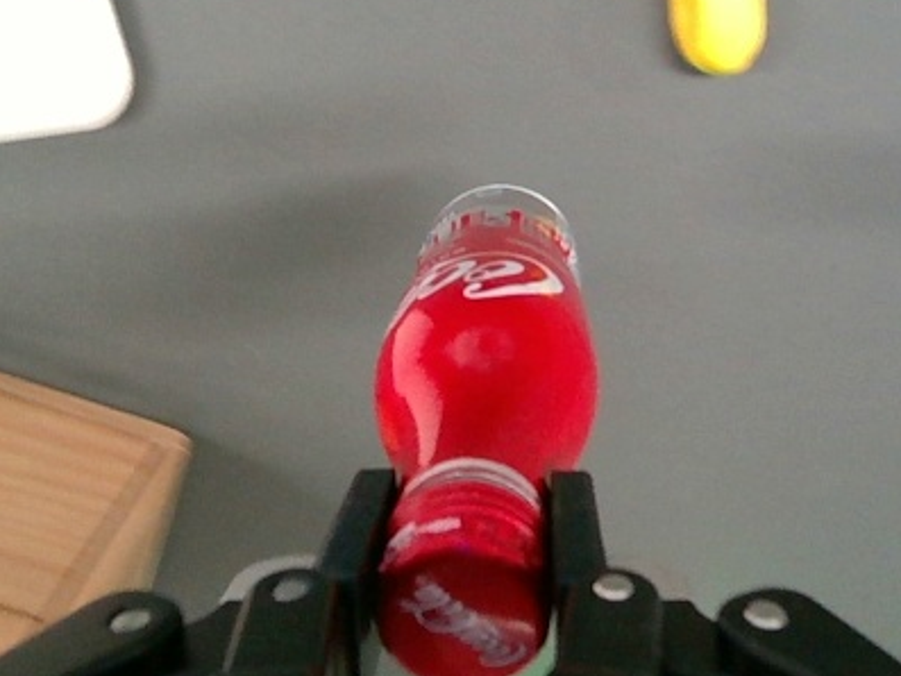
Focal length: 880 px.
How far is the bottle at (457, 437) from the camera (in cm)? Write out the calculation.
Real span ≈ 4.2 cm
Opposite edges: (382, 437), (586, 437)
Span in pixels = 586 − 382 = 204 px
Distance from the camera = focal length × real span ÷ span in pixels = 880 × 4.2 ÷ 204 = 18.1 cm
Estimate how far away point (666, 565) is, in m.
0.640
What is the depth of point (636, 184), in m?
0.528
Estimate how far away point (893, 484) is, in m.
0.616
